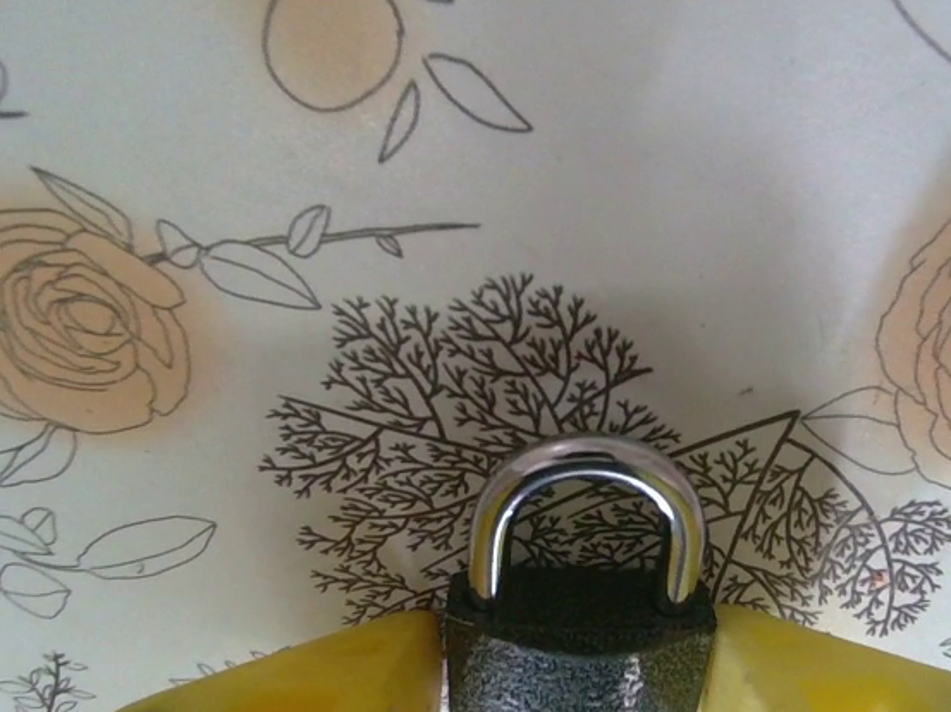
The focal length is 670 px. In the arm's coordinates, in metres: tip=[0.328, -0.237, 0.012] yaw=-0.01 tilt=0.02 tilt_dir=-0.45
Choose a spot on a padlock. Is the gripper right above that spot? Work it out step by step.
Padlock: pixel (575, 664)
Where the gripper would land: (569, 636)
Offset right in the image ~ 0.000 m
Offset up in the image ~ 0.009 m (as if seen from straight overhead; perspective puts the point's pixel below the landing spot)
Image right, in the arm's axes = (cos(yaw), sin(yaw)) = (cos(-0.01), sin(-0.01)) = (1.000, -0.010)
Image up, in the arm's axes = (-sin(yaw), cos(yaw)) = (0.010, 1.000)
Move = offset right * image right + offset up * image up = 0.000 * (1.000, -0.010) + 0.009 * (0.010, 1.000) = (0.000, 0.009) m
Target = tip + move = (0.328, -0.237) + (0.000, 0.009) = (0.328, -0.228) m
Length of the move = sqrt(0.000**2 + 0.009**2) = 0.009 m
Lined up (within 0.02 m)? 0.009 < 0.02, so yes
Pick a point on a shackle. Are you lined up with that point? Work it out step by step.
Shackle: pixel (590, 458)
Where the gripper would land: (569, 636)
Offset right in the image ~ 0.003 m
Offset up in the image ~ 0.033 m
Image right, in the arm's axes = (cos(yaw), sin(yaw)) = (cos(-0.01), sin(-0.01)) = (1.000, -0.010)
Image up, in the arm's axes = (-sin(yaw), cos(yaw)) = (0.010, 1.000)
Move = offset right * image right + offset up * image up = 0.003 * (1.000, -0.010) + 0.033 * (0.010, 1.000) = (0.003, 0.033) m
Target = tip + move = (0.328, -0.237) + (0.003, 0.033) = (0.331, -0.204) m
Length of the move = sqrt(0.003**2 + 0.033**2) = 0.033 m
Lined up (within 0.02 m)? 0.033 >= 0.02, so no
